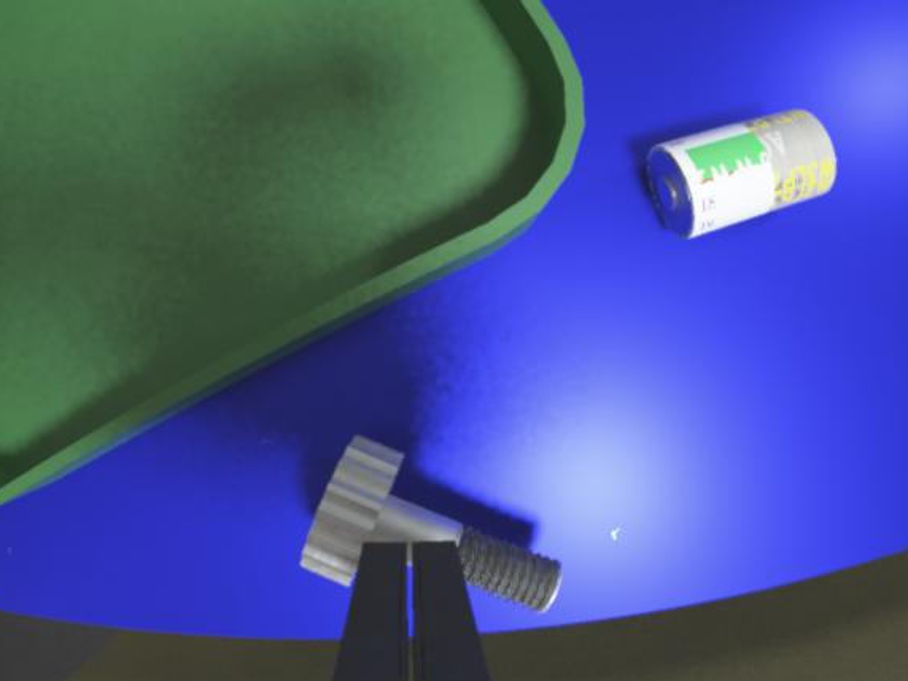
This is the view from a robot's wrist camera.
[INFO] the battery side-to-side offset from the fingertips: right 8.2 cm
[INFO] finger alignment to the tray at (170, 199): left 7.3 cm, then up 8.8 cm
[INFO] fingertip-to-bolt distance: 2.2 cm
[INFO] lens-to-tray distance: 15.9 cm
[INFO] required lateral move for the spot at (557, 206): right
